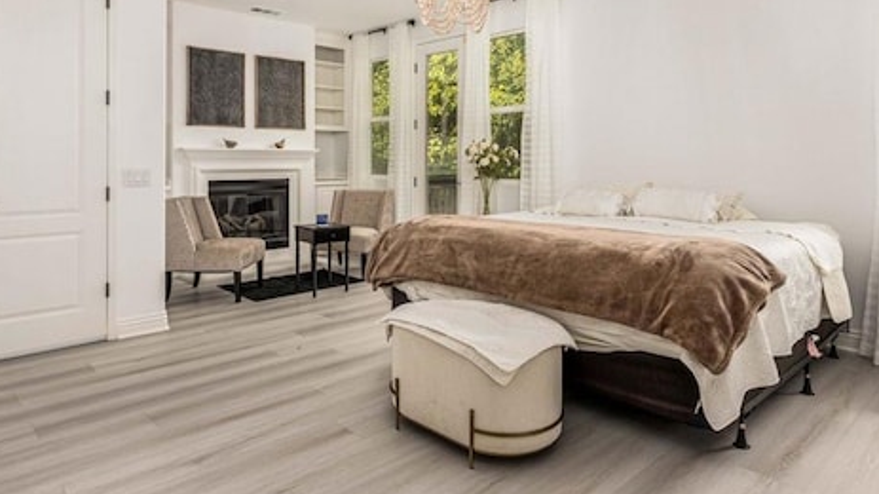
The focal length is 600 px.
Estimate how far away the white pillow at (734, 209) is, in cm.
406.2
